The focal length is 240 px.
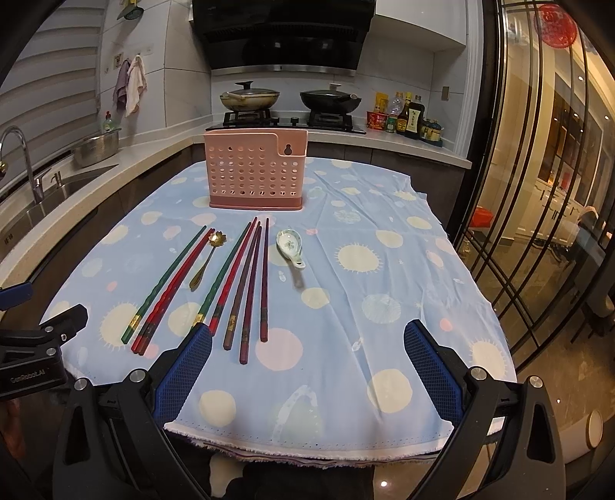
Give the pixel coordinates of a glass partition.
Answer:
[538, 192]

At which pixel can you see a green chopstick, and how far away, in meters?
(163, 283), 0.272 meters

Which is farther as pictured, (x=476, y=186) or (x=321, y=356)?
(x=476, y=186)

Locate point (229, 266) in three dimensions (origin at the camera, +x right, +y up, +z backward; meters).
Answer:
(-0.106, -0.011, -0.307)

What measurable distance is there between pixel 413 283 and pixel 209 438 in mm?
305

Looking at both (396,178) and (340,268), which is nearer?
(340,268)

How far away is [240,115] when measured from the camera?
1.073 m

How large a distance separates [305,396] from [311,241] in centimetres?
23.4

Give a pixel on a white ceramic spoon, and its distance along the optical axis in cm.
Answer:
[291,248], 34.5 cm

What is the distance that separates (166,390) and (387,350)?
0.214 metres

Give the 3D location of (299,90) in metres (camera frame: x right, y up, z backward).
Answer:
(-0.061, 1.049, -1.217)

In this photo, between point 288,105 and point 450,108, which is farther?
point 288,105

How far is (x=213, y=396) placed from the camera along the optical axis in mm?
173

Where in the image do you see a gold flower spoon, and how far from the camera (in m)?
(208, 260), 0.316 m

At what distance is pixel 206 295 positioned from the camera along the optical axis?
0.868ft

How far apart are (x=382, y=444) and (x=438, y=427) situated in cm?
5.8

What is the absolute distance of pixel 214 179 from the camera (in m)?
0.406

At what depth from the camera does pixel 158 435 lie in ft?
0.132

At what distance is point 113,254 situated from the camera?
12.00 inches

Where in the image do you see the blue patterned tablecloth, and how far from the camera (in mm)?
(365, 269), 325 mm

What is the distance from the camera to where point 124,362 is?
0.578ft

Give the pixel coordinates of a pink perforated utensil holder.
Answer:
(256, 173)

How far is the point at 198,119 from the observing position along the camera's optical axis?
1118 millimetres
